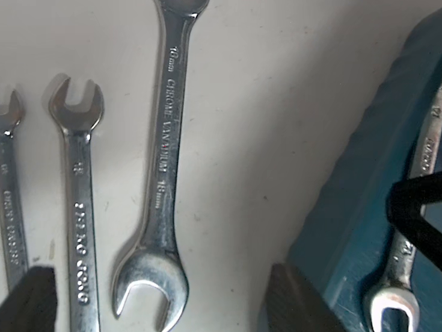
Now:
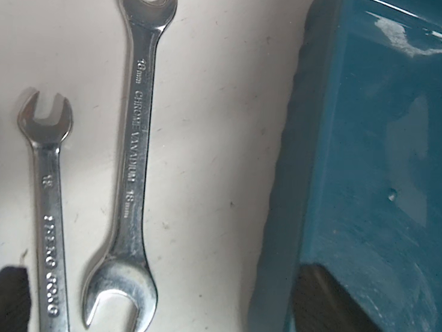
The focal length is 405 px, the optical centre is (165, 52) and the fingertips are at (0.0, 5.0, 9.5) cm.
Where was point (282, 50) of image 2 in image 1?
[320, 41]
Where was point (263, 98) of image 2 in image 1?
[299, 90]
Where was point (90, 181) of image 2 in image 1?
[121, 170]
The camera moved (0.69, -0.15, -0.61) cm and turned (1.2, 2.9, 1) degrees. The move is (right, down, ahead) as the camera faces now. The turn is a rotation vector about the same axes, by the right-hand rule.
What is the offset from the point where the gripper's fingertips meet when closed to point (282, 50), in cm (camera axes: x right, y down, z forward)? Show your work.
Same point in image 1: (320, 41)
Lens distortion: small
With the camera's turn undone = (320, 41) rotated by (-1.2, -2.9, -1) degrees = (297, 47)
Shift in x = 297 − 282 = 15 px
Pixels from centre = 297 − 165 = 132 px
Depth = (focal length × move right − pixels from centre × move ahead) ÷ shift = (405 × 0.69 − 132 × (-0.61)) ÷ 15 = (279.45 − (-80.52)) ÷ 15 = 359.97 ÷ 15 = 24.0 cm
Right of the camera = (x − centre x) × depth ÷ focal length = (282 − 165) × 24.0 ÷ 405 = 6.9 cm
Down from the camera = (y − centre y) × depth ÷ focal length = (50 − 52) × 24.0 ÷ 405 = -0.1 cm
Offset = (right, down, depth) − fingertips = (6.9, -0.1, 24.0) − (0.0, 5.0, 9.5) = (6.9, -5.1, 14.5) cm
Between the fingers? no
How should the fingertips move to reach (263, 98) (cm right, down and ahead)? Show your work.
Same point in image 1: (299, 90)
Lens distortion: small
With the camera's turn undone = (299, 90) rotated by (-1.2, -2.9, -1) degrees = (278, 96)
Shift in x = 278 − 263 = 15 px
Pixels from centre = 278 − 165 = 113 px
Depth = (focal length × move right − pixels from centre × move ahead) ÷ shift = (405 × 0.69 − 113 × (-0.61)) ÷ 15 = (279.45 − (-68.93)) ÷ 15 = 348.38 ÷ 15 = 23.2 cm
Right of the camera ≈ 5.6 cm
Down from the camera ≈ 2.4 cm
Offset = (right, down, depth) − fingertips = (5.6, 2.4, 23.2) − (0.0, 5.0, 9.5) = (5.6, -2.6, 13.7) cm
Between the fingers? no
